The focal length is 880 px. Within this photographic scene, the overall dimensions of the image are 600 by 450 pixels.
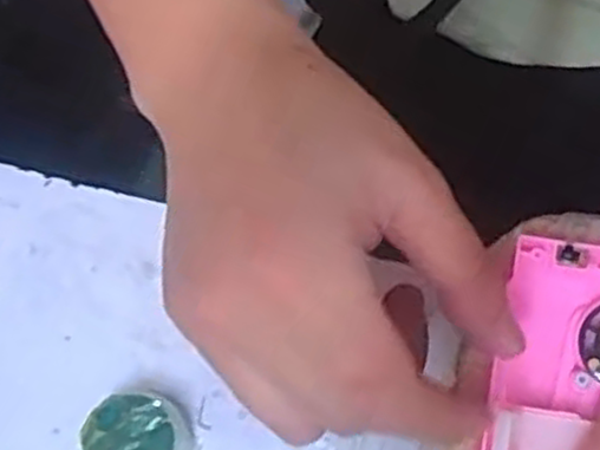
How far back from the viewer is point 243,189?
0.759 feet

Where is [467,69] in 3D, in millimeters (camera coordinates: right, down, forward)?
(89, -83, 461)

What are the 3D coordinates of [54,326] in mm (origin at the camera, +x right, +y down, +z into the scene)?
(-88, 37, 343)

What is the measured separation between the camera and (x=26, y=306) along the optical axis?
13.69 inches

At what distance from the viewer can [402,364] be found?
22.2 centimetres

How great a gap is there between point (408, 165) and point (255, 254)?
0.175ft

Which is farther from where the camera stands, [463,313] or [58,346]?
[58,346]

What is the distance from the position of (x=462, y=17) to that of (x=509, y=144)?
0.098 meters

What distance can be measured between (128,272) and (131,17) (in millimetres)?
103

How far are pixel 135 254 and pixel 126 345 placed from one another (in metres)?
0.034

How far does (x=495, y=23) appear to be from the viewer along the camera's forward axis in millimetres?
374

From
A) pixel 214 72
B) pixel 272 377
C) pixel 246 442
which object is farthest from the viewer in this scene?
pixel 246 442

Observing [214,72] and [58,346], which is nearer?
[214,72]

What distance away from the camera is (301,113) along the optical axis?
0.244 meters

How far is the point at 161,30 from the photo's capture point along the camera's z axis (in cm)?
27.6

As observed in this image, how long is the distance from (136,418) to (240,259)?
11.0cm

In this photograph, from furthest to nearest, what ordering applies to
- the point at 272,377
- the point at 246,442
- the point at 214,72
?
the point at 246,442
the point at 214,72
the point at 272,377

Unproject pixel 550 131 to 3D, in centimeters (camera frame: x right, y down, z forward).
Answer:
(13.2, -4.9, 44.7)

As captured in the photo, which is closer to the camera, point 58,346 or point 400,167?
point 400,167

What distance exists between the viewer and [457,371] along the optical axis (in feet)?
0.886

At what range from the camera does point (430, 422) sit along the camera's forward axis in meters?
0.227

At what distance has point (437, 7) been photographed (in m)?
0.392
